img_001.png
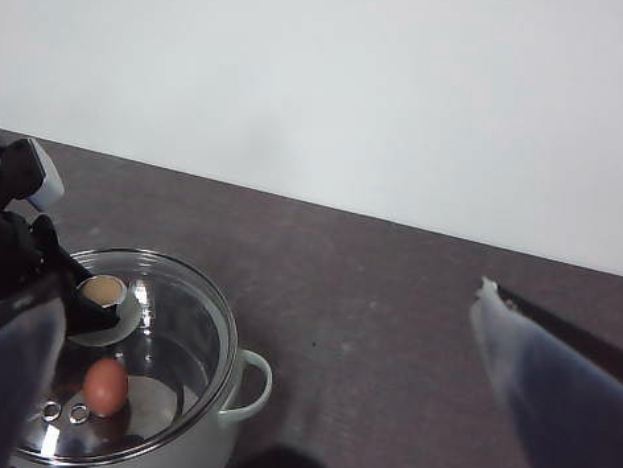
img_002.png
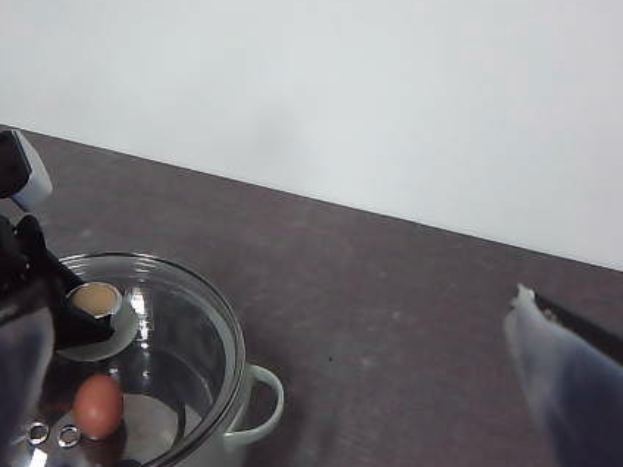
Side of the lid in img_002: left.
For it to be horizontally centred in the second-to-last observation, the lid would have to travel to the right.
